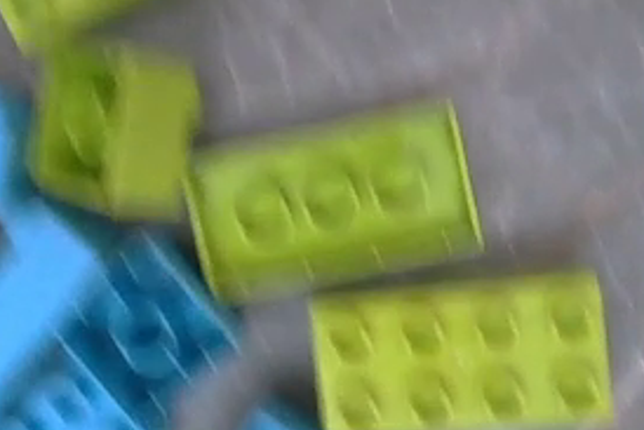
Does the green brick at (356, 198) fit in 0.02 m of space side to side? Yes or no? no
Tell me how far it is between the green brick at (356, 198) and the yellow-green brick at (454, 358). about 0.042 m
How much length does the green brick at (356, 198) have? about 0.064 m
